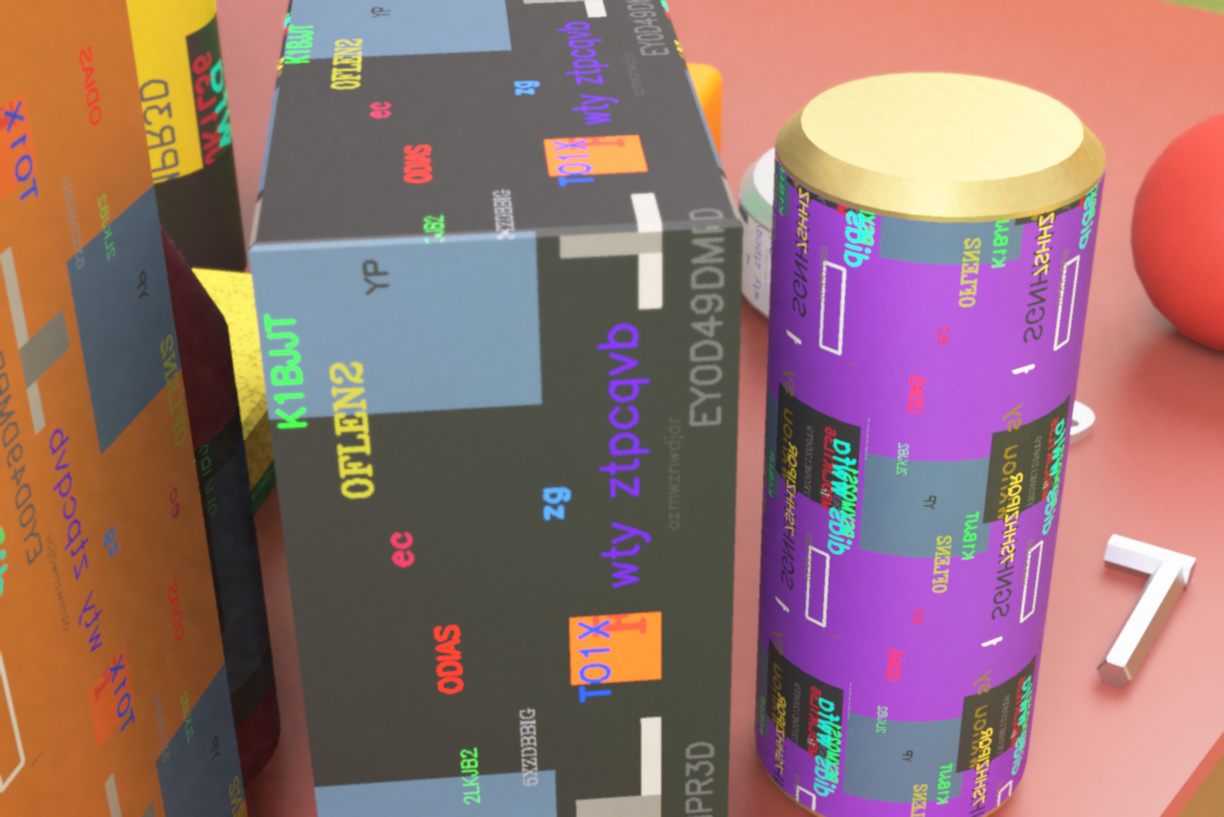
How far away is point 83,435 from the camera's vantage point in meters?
0.25

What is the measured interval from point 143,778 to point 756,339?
27.3 cm

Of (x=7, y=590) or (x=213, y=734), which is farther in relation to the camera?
(x=213, y=734)

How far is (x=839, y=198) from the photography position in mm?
293

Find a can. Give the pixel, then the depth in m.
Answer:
(917,436), 0.307 m

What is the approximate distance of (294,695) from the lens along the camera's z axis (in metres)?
0.39

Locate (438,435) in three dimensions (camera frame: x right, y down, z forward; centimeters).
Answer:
(-2.2, 0.3, 23.7)

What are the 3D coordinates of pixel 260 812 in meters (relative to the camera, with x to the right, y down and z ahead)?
(-0.067, 0.077, 0.364)

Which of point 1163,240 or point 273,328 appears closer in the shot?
point 273,328

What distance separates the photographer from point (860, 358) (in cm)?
30.3

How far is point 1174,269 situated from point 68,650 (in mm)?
325

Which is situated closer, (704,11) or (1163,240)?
(1163,240)

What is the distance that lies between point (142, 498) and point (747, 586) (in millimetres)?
183

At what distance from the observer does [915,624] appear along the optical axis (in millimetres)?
326

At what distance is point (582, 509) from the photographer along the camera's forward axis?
0.803 ft

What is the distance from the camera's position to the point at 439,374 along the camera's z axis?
0.763ft

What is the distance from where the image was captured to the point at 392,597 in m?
0.25

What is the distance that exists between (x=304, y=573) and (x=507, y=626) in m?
0.03
